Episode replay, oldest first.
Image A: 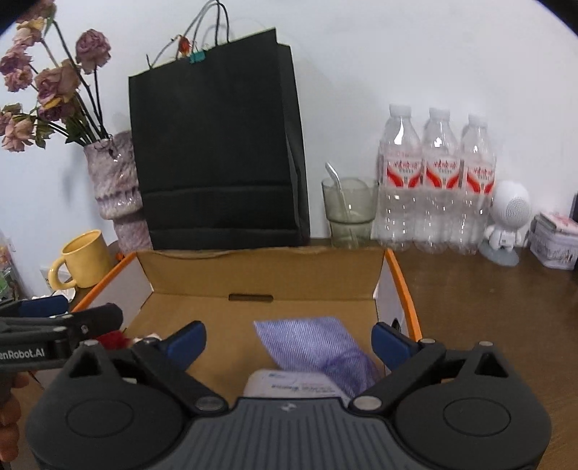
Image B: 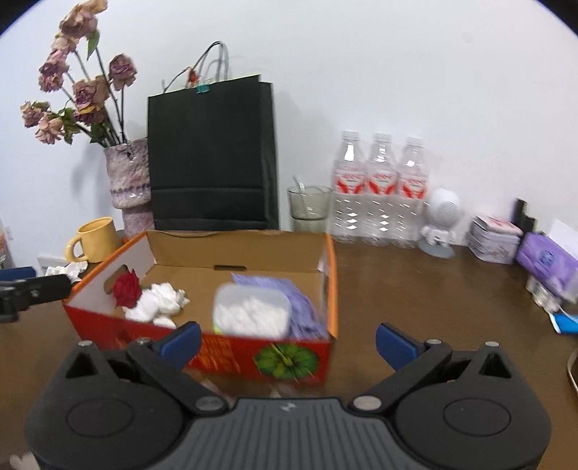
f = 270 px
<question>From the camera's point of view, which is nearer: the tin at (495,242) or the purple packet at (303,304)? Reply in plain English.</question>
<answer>The purple packet is nearer.</answer>
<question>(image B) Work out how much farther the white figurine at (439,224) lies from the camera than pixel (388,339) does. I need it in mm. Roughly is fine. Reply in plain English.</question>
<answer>The gap is 360 mm.</answer>
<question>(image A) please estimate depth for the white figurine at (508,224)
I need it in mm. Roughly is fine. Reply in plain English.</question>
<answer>About 322 mm from the camera.</answer>
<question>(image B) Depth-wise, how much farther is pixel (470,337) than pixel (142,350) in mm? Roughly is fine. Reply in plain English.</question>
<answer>By about 209 mm.</answer>
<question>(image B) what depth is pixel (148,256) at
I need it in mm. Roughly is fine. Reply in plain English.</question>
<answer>Somewhere near 446 mm.</answer>
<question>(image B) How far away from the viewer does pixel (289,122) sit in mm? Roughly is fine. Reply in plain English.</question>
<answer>About 498 mm from the camera.</answer>
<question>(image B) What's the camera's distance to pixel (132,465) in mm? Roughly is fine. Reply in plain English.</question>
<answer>Approximately 32 mm.</answer>
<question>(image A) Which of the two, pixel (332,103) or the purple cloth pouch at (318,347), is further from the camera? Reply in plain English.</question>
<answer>Pixel (332,103), it's more distant.</answer>
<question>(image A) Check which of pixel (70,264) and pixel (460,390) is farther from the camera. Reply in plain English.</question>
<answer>Pixel (70,264), I'd say.</answer>
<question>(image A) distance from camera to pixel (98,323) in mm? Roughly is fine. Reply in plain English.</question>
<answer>138 mm, roughly.</answer>
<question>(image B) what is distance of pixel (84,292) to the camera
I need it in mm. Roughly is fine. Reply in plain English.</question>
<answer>Around 285 mm.</answer>
